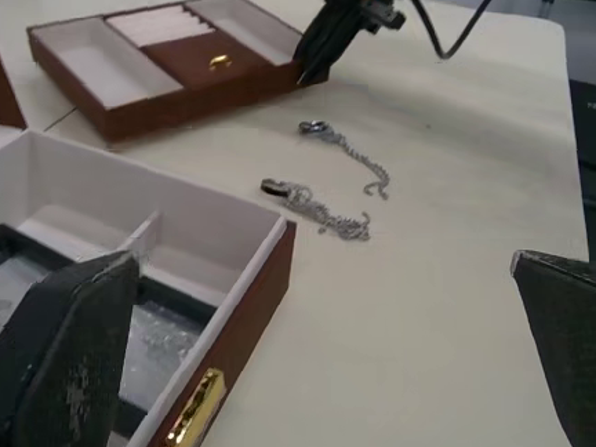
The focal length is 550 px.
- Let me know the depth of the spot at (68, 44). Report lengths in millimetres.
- About 469 mm.
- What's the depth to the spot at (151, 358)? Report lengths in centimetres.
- About 25.3 cm from the camera.
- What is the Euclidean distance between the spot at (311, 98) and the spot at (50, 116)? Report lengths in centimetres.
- Best guess: 21.8 cm.
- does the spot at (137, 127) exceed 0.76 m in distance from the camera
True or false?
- False
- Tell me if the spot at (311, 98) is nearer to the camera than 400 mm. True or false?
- False
